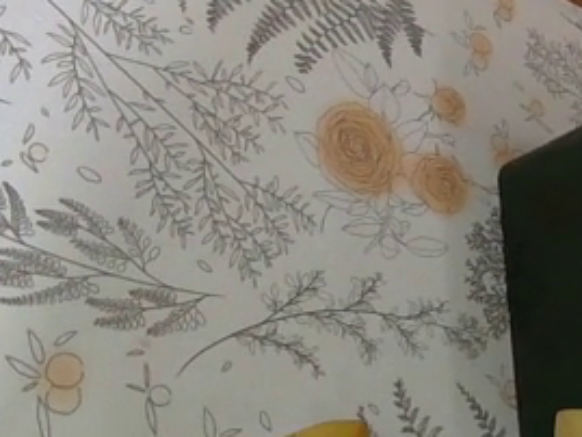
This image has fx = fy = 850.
<question>In the actual world, point (316, 154) is how far from point (126, 193)? Roughly is fine.</question>
<answer>approx. 8 cm</answer>
<question>is point (531, 336) nearer to camera compared to point (126, 193)
(yes/no)</question>
<answer>no</answer>
<question>If I'm looking through this camera, how far away is point (200, 239)? Roughly is fine.</question>
<answer>approx. 30 cm</answer>
<question>I'd like the distance from the camera to point (273, 228). Roughly is fine.</question>
<answer>approx. 31 cm</answer>
<question>Find the real distance, not the image one, between point (200, 239) and point (273, 228). Roughly is fine.</question>
<answer>approx. 3 cm</answer>
<question>Point (53, 109) to point (531, 336), how far? Roughly is fine.</question>
<answer>approx. 20 cm</answer>
<question>closest to cam between point (316, 154) and point (53, 109)?</question>
<answer>point (53, 109)</answer>
